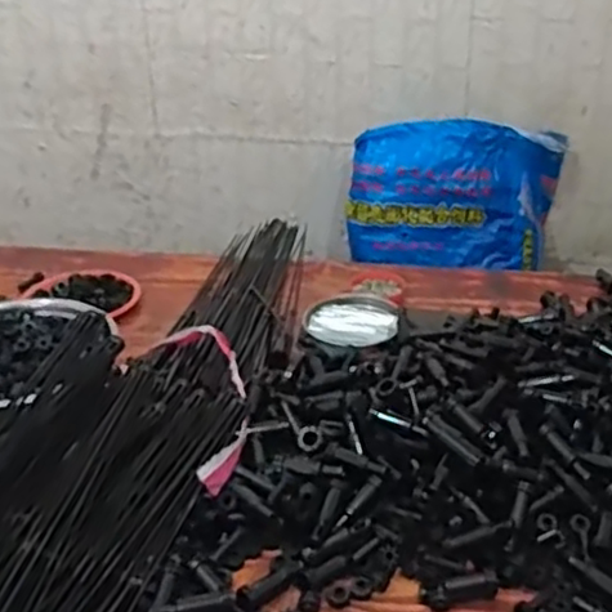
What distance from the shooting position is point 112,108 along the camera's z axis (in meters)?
2.107

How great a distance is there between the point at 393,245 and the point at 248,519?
1243 millimetres

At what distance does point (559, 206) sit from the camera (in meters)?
2.038

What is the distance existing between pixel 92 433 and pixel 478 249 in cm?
131.0

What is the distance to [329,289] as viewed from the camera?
1.204 meters

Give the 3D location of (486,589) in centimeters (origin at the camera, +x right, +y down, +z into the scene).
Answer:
(15.7, 24.3, 68.1)

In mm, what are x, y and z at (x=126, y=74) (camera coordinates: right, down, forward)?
(-448, -593, 2049)

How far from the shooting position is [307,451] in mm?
795

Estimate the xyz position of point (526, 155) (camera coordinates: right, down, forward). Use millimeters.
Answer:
(533, -364, 1852)

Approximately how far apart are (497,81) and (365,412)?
4.347 ft

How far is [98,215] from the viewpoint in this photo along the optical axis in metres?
2.274

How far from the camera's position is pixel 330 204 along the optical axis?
211.4cm

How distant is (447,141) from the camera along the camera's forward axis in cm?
179.3

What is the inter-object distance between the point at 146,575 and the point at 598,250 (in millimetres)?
1711

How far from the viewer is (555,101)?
1.898 metres

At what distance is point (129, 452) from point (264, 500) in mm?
140

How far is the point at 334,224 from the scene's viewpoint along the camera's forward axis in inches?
83.99
